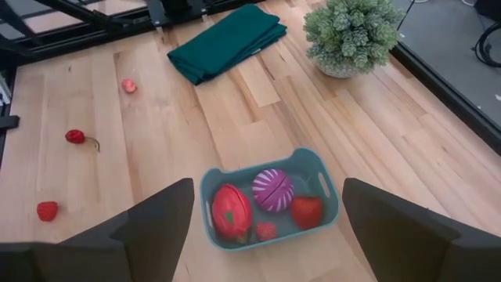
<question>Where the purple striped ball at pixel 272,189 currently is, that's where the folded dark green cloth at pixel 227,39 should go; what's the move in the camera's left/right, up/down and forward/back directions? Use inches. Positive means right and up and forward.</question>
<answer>+2.9, -10.6, -8.0</answer>
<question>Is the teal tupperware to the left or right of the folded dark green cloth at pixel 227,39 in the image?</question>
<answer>right</answer>
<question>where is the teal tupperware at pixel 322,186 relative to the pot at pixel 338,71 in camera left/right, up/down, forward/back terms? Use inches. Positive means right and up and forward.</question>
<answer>-2.4, -7.0, -4.5</answer>
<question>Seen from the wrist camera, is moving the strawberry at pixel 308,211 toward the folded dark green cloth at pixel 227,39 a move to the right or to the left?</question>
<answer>left</answer>
